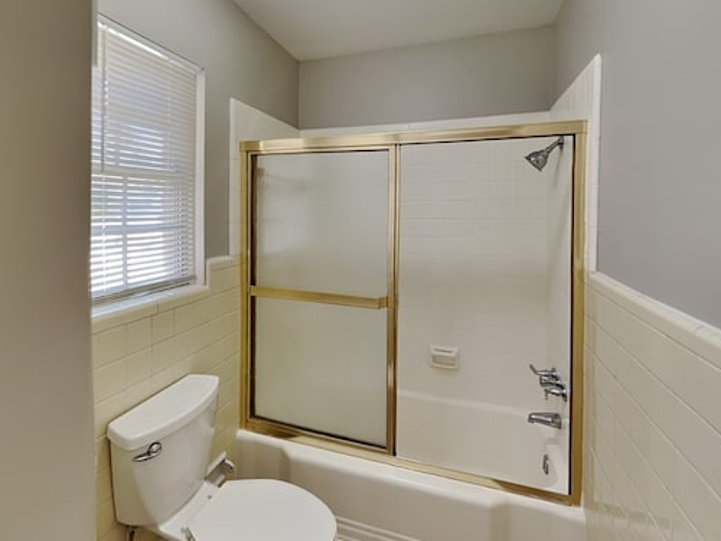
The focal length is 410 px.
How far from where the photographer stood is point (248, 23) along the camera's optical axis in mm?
2033

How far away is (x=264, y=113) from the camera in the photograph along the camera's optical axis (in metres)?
2.19

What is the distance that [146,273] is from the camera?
5.00ft

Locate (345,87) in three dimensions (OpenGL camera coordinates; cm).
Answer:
(-10, 118, -255)

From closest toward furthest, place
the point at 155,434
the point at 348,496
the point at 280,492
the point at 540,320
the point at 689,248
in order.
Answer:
the point at 689,248
the point at 155,434
the point at 280,492
the point at 348,496
the point at 540,320

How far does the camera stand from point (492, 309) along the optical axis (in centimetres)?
248

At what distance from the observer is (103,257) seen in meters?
1.33

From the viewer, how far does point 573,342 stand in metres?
1.66

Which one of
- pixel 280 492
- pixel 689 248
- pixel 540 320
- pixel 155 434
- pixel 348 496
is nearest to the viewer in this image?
pixel 689 248

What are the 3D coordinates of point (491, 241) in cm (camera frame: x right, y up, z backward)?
(75, 17, -244)

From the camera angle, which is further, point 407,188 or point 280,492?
point 407,188

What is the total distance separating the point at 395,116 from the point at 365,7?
644 millimetres

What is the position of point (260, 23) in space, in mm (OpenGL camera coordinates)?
(-546, 1335, -2103)

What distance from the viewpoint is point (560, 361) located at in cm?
197

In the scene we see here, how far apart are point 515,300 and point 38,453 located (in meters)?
2.38

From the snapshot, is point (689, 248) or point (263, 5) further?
point (263, 5)

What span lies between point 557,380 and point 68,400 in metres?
2.00

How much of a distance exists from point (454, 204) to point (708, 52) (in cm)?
164

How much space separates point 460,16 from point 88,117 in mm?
2220

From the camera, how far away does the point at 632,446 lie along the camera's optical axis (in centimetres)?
117

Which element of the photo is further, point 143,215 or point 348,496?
point 348,496

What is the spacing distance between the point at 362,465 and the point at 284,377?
22.5 inches

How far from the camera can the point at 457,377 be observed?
101 inches
